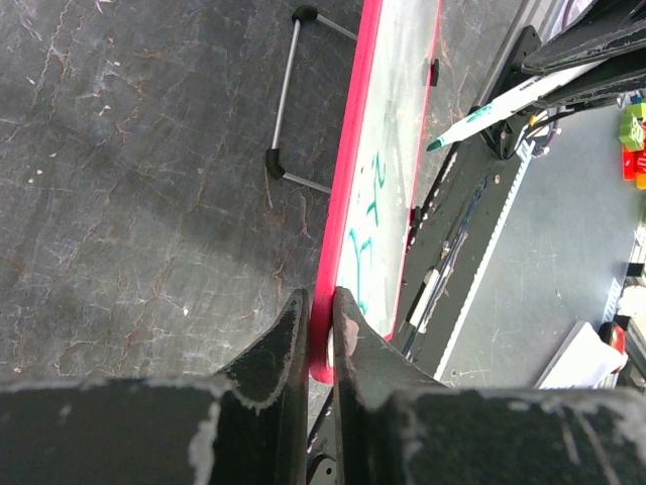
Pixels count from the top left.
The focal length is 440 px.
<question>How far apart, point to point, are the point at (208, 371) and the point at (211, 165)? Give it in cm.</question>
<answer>15.9 cm</answer>
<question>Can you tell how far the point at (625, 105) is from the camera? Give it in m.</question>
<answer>0.809 m</answer>
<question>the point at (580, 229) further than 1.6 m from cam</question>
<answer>nope</answer>
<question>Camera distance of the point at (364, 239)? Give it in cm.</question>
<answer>17.8 cm</answer>
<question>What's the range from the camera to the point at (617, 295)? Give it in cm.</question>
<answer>78.1 cm</answer>
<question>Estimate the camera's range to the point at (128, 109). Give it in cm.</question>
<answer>30.2 cm</answer>
